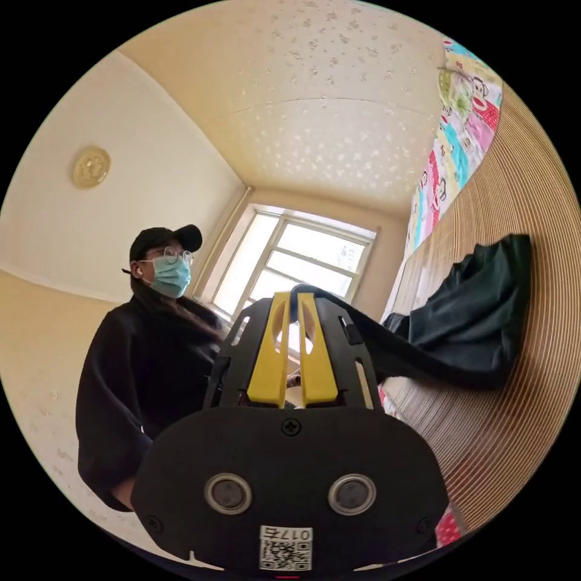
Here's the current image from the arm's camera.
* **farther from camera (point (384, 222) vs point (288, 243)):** Point (288, 243)
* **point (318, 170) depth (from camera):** 158 centimeters
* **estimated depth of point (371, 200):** 167 centimeters
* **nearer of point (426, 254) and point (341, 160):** Point (426, 254)
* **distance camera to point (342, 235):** 215 centimeters
